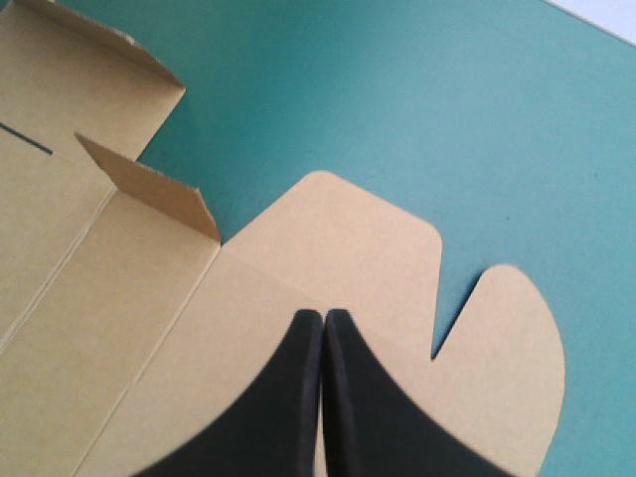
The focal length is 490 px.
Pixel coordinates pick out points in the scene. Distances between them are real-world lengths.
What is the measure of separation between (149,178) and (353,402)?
27.4cm

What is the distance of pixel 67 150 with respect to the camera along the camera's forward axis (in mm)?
401

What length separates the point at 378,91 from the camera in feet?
1.385

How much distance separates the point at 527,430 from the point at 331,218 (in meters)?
0.209

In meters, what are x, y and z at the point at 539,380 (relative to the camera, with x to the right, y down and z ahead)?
(0.163, 0.121, 0.364)

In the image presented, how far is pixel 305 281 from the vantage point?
378 mm

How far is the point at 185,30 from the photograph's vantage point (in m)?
0.432

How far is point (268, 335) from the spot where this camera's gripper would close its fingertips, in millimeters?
255

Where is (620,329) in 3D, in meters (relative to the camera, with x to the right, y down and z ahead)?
(0.230, 0.086, 0.375)

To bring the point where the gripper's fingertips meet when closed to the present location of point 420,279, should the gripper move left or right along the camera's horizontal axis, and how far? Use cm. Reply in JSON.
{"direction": "right", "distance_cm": 7.9}

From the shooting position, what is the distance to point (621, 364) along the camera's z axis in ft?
1.209

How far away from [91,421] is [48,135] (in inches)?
8.89

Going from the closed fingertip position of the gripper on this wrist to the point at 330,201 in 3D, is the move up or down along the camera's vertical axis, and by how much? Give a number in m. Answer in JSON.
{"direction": "up", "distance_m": 0.044}

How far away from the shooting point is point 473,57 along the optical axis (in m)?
0.434

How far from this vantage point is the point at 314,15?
0.441 metres

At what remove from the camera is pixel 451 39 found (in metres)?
0.438

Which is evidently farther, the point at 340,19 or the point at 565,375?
the point at 340,19

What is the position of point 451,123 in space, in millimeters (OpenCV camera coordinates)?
(114, -78, 417)

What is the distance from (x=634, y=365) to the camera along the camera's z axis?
36.9 centimetres

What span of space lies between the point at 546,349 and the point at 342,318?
12.38 inches

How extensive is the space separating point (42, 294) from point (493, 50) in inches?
16.57

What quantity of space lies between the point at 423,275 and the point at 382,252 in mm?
36

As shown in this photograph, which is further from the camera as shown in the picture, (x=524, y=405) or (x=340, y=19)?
(x=340, y=19)

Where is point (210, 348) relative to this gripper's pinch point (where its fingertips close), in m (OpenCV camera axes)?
(-0.080, 0.066, 0.242)
